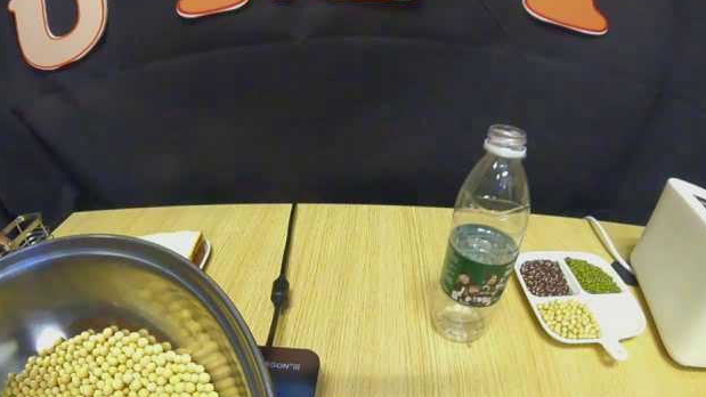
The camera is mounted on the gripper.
What is the distance between the camera and the surface at [586, 195]? In mm, please. Return JSON.

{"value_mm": 651}

Give the depth of the surface at [86, 113] relative to the camera. In mm, please. Return JSON.

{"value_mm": 548}

Give the pixel coordinates of the plastic bottle. Return JSON.

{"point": [485, 238]}

